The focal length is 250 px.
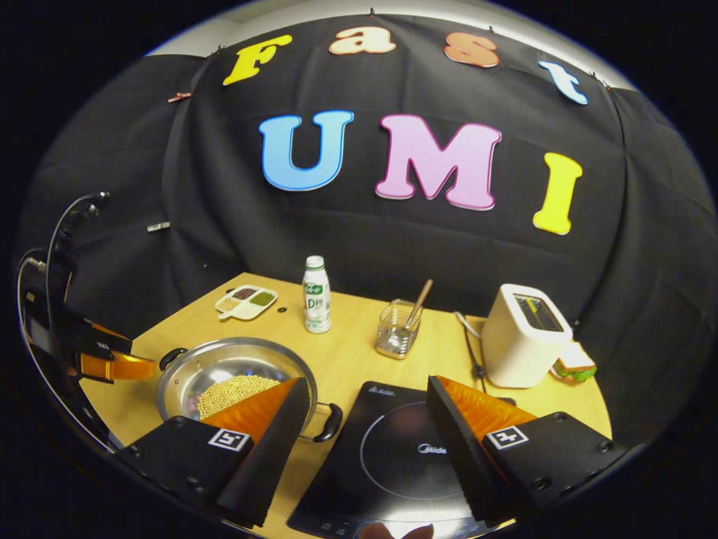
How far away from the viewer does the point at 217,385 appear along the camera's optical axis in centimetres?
34.6

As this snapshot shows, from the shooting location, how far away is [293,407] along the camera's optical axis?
4.39 inches

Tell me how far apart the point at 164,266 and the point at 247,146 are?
66.5cm

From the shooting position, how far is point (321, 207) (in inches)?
31.41

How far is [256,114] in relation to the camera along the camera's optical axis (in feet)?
2.248

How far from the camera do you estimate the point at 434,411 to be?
0.382 ft

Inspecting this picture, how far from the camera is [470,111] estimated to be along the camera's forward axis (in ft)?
1.883

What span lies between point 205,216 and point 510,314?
1081mm

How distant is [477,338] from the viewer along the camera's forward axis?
0.579m

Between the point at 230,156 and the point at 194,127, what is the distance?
0.924ft

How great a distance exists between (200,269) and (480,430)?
1123mm

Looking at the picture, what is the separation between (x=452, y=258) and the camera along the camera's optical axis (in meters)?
0.770

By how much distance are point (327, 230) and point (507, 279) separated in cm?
67.5

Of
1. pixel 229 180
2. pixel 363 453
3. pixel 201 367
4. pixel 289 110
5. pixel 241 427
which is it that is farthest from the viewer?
pixel 229 180

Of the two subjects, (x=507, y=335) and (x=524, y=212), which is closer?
(x=507, y=335)

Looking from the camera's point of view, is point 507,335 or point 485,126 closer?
point 507,335

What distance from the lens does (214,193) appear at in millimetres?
769

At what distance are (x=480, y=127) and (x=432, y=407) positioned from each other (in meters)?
0.859

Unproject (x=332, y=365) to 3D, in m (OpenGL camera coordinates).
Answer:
(-0.060, -0.239, -0.488)

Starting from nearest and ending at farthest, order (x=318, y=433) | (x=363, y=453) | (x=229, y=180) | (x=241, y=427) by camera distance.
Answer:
(x=241, y=427)
(x=363, y=453)
(x=318, y=433)
(x=229, y=180)

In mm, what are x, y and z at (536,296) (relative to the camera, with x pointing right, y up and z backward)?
(426, -72, -460)

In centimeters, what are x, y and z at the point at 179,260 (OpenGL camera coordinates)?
(-78.1, 4.9, -83.4)

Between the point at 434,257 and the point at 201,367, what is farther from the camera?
the point at 434,257
